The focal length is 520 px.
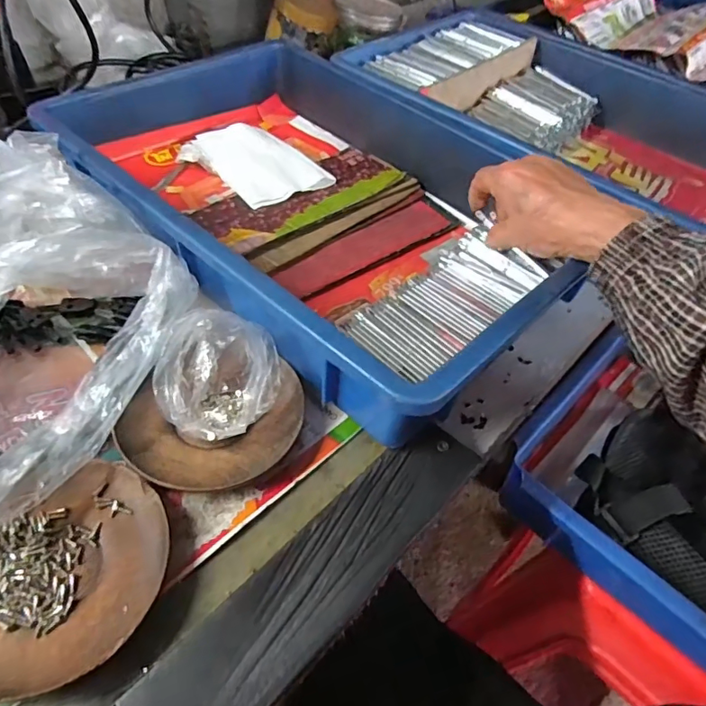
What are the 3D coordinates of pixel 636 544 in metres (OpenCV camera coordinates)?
(0.224, 0.151, 0.410)

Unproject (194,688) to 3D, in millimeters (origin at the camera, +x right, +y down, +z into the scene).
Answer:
(-74, 155, 240)

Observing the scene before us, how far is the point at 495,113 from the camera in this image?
60.0 centimetres

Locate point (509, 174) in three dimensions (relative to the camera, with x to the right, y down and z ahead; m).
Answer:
(0.114, -0.131, 0.380)

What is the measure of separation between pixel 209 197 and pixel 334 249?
139 mm

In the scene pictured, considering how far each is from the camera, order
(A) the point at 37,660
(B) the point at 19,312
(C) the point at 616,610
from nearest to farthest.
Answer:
1. (A) the point at 37,660
2. (B) the point at 19,312
3. (C) the point at 616,610

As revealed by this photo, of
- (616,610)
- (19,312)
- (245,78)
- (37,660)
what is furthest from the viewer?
(245,78)

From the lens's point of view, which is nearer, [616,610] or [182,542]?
[182,542]

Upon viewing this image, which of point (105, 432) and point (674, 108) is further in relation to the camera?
point (674, 108)

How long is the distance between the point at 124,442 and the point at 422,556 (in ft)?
2.492

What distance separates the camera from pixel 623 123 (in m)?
0.651

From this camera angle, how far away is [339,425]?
0.347 meters

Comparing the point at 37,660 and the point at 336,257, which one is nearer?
the point at 37,660

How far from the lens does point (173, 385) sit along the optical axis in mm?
324

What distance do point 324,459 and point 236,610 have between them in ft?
0.334

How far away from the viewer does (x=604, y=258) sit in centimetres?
32.9

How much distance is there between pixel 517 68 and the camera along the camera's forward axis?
654mm

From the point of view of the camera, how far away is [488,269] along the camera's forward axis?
1.470ft

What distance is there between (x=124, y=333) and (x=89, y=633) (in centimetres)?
17.9

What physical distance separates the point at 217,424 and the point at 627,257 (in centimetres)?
27.3

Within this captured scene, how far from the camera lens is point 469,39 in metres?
0.643

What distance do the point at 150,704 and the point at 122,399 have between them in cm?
15.9

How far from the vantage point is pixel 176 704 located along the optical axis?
0.236m
